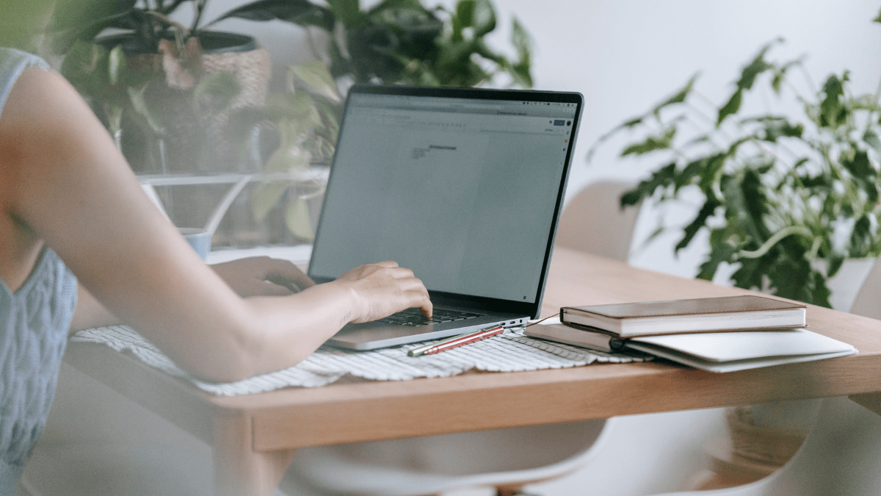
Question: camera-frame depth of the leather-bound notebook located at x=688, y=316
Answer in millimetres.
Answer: 807 millimetres.

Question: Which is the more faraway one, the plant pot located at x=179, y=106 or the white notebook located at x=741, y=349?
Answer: The plant pot.

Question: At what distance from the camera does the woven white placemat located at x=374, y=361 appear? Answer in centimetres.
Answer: 77.5 centimetres.

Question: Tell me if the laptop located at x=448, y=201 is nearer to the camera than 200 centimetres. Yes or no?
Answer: Yes.

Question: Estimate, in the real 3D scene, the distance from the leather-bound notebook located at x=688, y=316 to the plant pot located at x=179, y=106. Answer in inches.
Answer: 37.2 inches.

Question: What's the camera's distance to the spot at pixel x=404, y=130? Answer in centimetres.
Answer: 106.3 centimetres.

